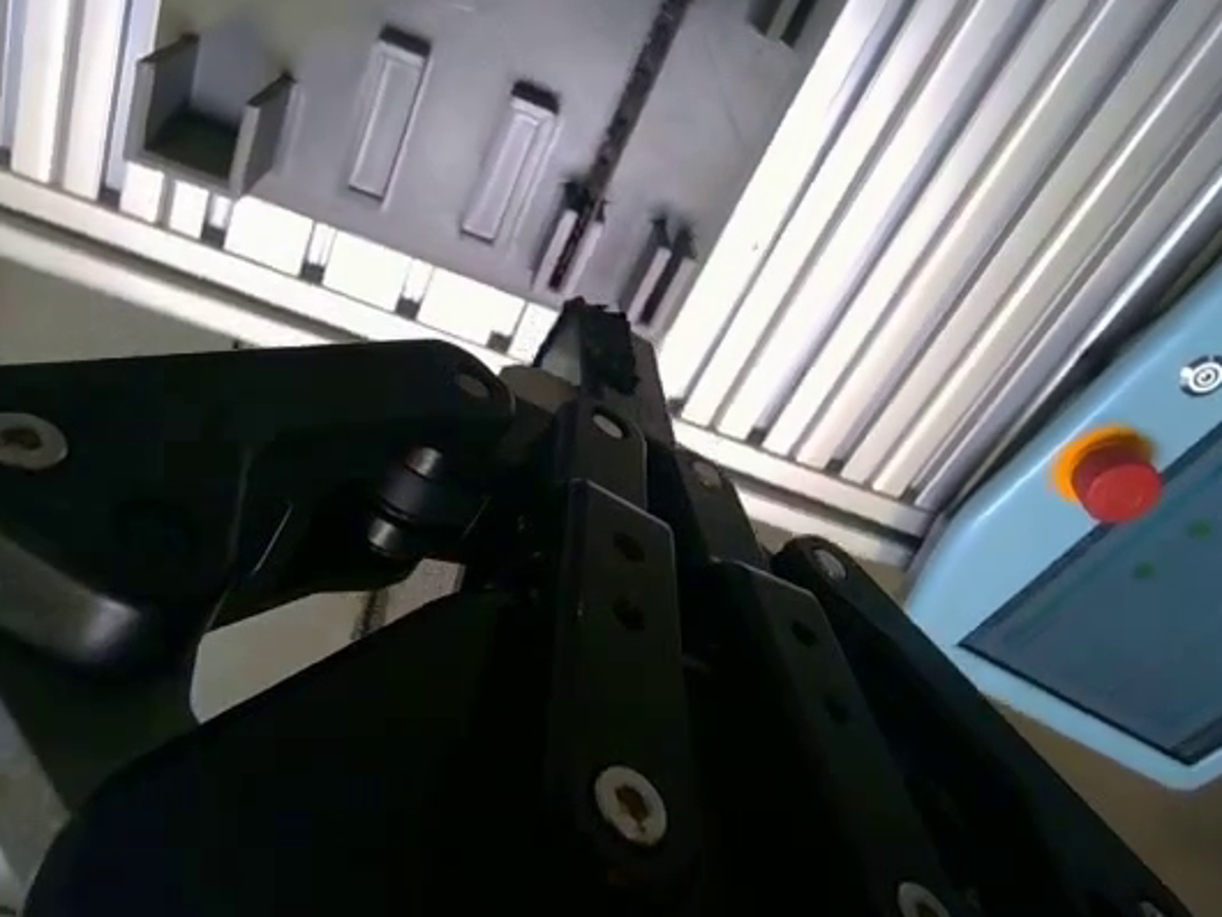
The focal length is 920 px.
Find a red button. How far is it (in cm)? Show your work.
Position in the image: (1116, 483)
Edges: (1098, 446), (1135, 519)
Span in the image = sqrt((1135 - 1098)^2 + (519 - 446)^2) = 82 px
Physical span: about 3.1 cm
Distance from the camera = focal length * physical span / span in the image = 920 * 3.1 / 82 = 34.8 cm
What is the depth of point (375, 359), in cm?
10.7
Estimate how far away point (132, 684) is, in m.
0.07
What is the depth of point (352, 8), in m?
0.30
